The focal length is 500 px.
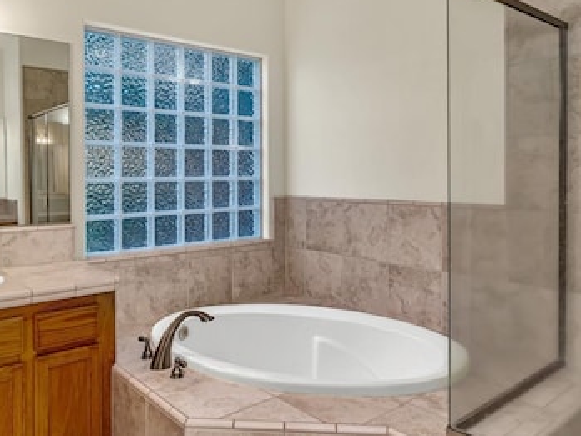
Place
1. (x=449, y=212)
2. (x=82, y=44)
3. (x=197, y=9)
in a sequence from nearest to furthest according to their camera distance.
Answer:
(x=449, y=212) < (x=82, y=44) < (x=197, y=9)

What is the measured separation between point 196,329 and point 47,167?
1104mm

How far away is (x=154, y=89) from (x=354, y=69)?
1191 mm

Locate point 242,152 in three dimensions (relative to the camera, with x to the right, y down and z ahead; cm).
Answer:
(-33, -45, 332)

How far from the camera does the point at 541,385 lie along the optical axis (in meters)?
1.81

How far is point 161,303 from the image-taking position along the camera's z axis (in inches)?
110

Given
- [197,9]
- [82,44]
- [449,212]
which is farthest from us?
[197,9]

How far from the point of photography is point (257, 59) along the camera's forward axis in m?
3.29

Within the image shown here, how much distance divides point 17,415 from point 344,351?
1566 millimetres

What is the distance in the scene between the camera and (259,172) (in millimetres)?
3381

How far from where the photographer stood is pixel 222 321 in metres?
2.73

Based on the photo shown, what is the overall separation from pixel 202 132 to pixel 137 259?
35.8 inches

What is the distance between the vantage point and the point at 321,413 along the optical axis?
1.75 metres

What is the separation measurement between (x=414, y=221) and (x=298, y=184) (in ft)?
2.99

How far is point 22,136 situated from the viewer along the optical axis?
7.37ft

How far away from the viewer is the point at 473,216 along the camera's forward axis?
6.05 ft

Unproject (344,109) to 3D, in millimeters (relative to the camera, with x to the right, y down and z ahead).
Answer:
(320, -663, 2993)

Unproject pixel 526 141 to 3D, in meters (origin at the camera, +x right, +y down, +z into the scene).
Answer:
(0.87, -0.29, 1.90)

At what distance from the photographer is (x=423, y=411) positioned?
181cm

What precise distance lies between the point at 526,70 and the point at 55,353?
213 centimetres

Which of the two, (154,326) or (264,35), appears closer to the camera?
(154,326)

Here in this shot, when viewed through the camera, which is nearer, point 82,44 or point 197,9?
point 82,44
